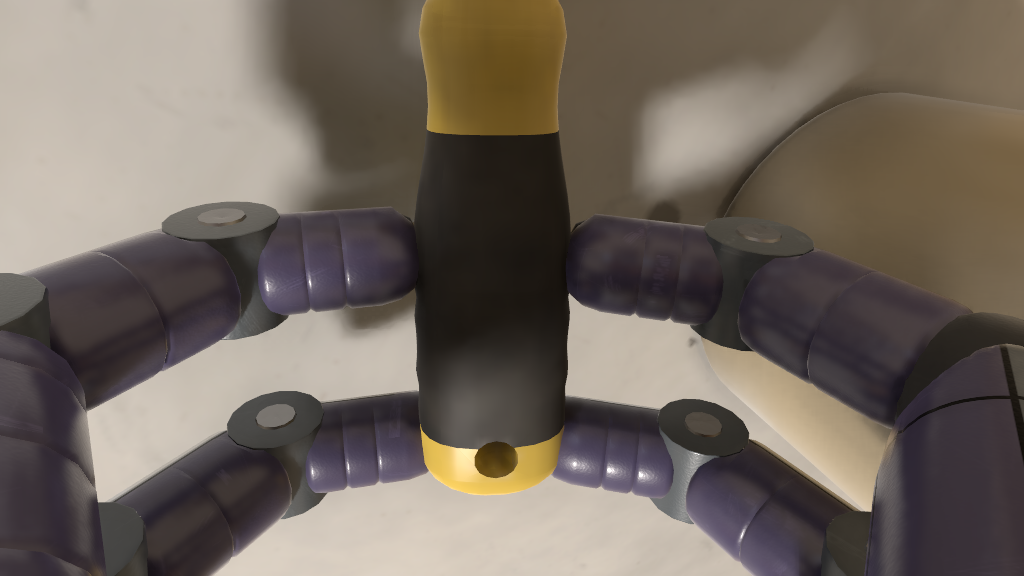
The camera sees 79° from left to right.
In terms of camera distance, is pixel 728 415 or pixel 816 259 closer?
pixel 816 259

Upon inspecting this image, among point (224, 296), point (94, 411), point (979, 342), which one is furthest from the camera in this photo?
point (94, 411)

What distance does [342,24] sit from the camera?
137 mm

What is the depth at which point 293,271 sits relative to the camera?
109 mm

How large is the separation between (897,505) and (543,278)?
0.067 meters

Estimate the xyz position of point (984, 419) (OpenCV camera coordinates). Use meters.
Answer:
(0.049, 0.014, 0.065)

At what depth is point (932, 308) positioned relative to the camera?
88 mm

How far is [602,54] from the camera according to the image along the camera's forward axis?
0.160 m

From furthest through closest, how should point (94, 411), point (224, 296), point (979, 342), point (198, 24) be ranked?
point (94, 411) → point (198, 24) → point (224, 296) → point (979, 342)

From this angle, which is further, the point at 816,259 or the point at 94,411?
the point at 94,411

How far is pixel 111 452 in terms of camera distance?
16.0 cm

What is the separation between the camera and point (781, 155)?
0.600ft

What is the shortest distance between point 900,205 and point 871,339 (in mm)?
74

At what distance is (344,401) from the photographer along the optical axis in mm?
138

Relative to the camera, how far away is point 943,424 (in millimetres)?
67

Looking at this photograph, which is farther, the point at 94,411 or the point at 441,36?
the point at 94,411

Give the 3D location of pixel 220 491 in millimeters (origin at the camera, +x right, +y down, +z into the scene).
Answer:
(-53, 37, 113)

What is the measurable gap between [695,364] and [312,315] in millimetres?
131

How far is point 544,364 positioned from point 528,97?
0.050 m

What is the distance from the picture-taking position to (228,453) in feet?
0.390

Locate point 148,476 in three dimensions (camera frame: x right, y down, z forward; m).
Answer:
(-0.068, 0.035, 0.116)

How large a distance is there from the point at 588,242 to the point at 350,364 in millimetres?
87

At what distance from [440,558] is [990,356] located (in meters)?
0.184
